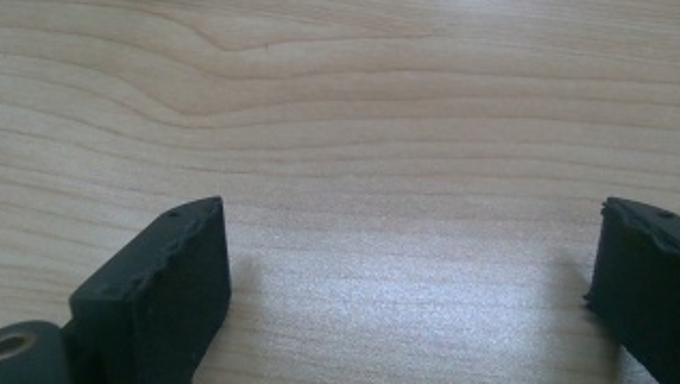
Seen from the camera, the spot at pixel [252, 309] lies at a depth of 4 inches.
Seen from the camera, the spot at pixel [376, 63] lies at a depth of 5 inches.
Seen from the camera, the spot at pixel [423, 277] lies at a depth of 4 inches.
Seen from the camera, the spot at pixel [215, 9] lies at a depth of 6 inches.
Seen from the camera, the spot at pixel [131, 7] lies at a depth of 6 inches.
